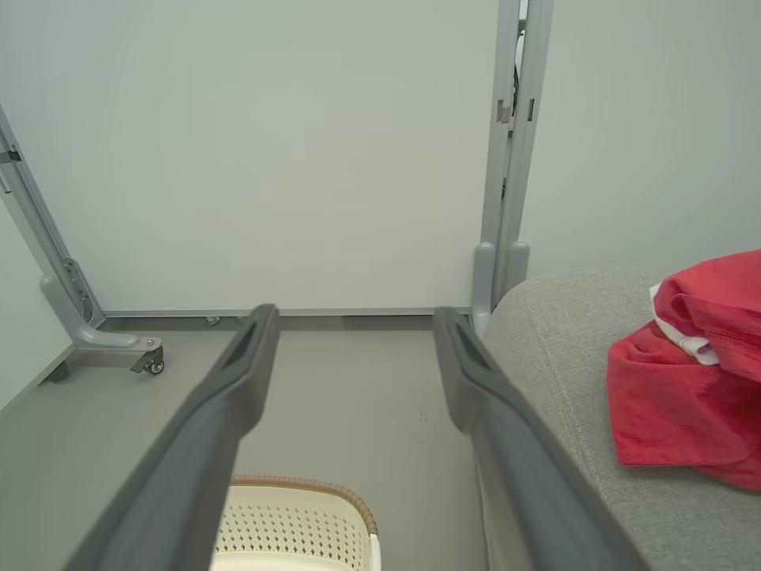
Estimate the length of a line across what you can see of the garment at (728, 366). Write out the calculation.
Real span ≈ 14.3 cm
Edges: (728, 256), (728, 481)
Span in pixels = 481 - 256 = 225 px
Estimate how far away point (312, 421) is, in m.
0.736
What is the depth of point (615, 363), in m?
0.270
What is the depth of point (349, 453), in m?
0.670
